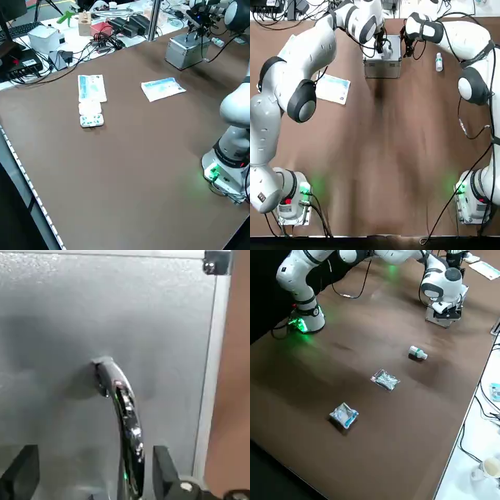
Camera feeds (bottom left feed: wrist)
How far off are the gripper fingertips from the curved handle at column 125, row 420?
40 mm
